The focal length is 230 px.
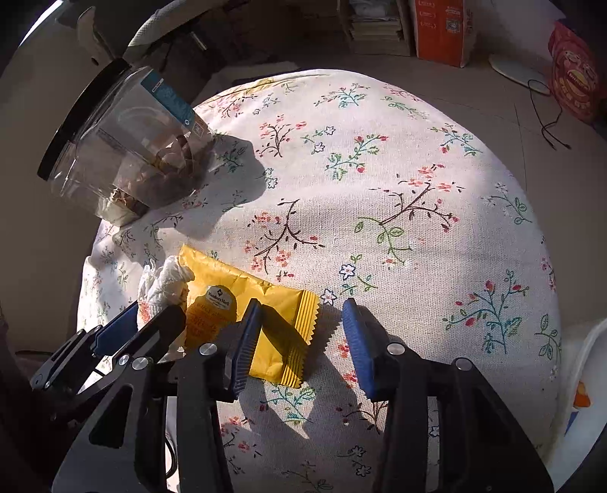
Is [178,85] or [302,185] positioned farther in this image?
[178,85]

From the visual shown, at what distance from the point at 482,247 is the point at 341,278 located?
0.086 metres

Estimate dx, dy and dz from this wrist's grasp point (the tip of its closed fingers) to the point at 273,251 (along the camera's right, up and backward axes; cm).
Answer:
(-2.1, 3.4, -2.4)

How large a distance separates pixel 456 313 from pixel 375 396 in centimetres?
6.9

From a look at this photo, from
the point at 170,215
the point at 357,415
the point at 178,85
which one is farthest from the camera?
the point at 178,85

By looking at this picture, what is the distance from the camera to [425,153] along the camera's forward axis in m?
0.142

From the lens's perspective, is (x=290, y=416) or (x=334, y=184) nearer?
(x=290, y=416)

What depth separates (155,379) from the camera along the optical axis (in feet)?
0.207

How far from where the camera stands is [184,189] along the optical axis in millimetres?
214

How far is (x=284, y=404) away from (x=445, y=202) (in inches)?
6.05

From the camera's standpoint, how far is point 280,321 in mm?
124

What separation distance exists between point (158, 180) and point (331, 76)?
0.731ft

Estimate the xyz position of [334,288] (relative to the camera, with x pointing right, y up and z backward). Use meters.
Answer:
(0.017, -0.023, -0.129)

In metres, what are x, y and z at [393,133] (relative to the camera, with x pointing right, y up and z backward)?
(0.069, 0.088, -0.155)

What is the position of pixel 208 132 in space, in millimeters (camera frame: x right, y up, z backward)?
(-108, 132, -228)

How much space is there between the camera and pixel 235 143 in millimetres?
215

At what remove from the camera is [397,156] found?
0.149m

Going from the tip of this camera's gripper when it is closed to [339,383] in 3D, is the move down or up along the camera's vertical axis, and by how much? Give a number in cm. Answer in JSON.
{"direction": "down", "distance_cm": 3.8}

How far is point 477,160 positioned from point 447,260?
0.085 metres

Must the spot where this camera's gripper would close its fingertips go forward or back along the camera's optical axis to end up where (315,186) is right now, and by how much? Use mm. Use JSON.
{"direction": "forward", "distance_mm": 29}

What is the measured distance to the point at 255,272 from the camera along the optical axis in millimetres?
154

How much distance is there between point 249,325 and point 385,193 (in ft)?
0.349

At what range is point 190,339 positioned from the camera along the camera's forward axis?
129mm

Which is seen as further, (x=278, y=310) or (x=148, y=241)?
(x=148, y=241)

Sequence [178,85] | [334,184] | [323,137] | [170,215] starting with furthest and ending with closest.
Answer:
[178,85] → [170,215] → [323,137] → [334,184]

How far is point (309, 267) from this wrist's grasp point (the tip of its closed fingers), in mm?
27

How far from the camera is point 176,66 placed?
68.7cm
